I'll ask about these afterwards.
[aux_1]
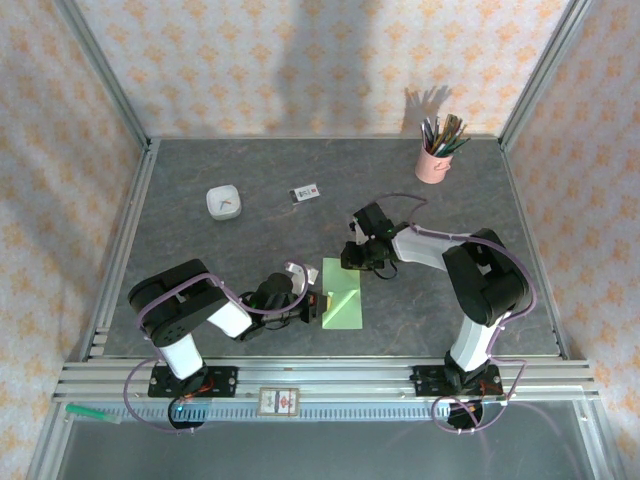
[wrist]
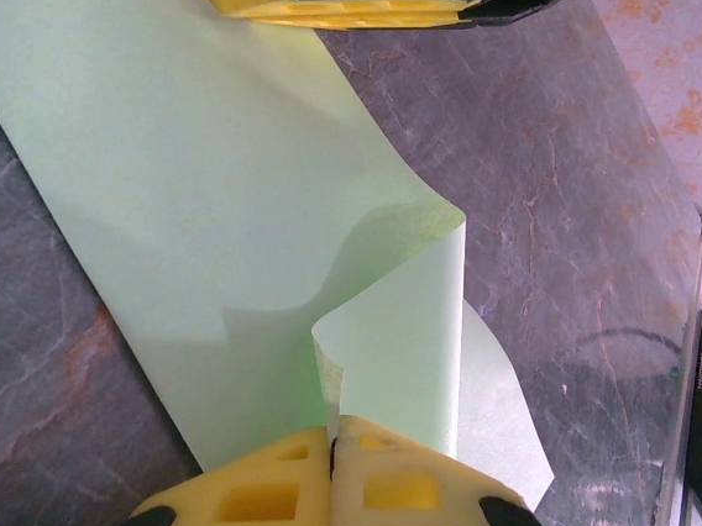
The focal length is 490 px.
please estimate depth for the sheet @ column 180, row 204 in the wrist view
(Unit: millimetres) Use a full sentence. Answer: The depth of the sheet @ column 180, row 204 in the wrist view is 97 millimetres.
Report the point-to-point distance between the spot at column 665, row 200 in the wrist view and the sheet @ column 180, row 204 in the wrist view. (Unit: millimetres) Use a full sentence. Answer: Going straight from the spot at column 665, row 200 in the wrist view to the sheet @ column 180, row 204 in the wrist view covers 456 millimetres.
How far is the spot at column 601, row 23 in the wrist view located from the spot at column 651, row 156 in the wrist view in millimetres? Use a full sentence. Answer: distance from the spot at column 601, row 23 in the wrist view to the spot at column 651, row 156 in the wrist view is roughly 151 millimetres
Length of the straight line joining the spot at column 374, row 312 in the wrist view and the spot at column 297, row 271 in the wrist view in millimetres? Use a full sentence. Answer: The real-world distance between the spot at column 374, row 312 in the wrist view and the spot at column 297, row 271 in the wrist view is approximately 23 millimetres.
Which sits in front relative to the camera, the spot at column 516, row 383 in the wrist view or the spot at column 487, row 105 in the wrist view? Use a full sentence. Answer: Between the spot at column 516, row 383 in the wrist view and the spot at column 487, row 105 in the wrist view, the one that comes first in depth is the spot at column 516, row 383 in the wrist view.
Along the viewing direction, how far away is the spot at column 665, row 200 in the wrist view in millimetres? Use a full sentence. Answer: Measured from the camera, the spot at column 665, row 200 in the wrist view is 430 millimetres away.
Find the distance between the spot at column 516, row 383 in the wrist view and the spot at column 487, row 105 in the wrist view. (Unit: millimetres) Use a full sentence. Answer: The real-world distance between the spot at column 516, row 383 in the wrist view and the spot at column 487, row 105 in the wrist view is approximately 133 millimetres.
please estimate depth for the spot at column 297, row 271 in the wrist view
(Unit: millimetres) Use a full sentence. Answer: Measured from the camera, the spot at column 297, row 271 in the wrist view is 111 millimetres away.
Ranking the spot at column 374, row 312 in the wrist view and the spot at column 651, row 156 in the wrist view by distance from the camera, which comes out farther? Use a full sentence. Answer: Checking the spot at column 374, row 312 in the wrist view against the spot at column 651, row 156 in the wrist view, the farther from the camera turns out to be the spot at column 651, row 156 in the wrist view.
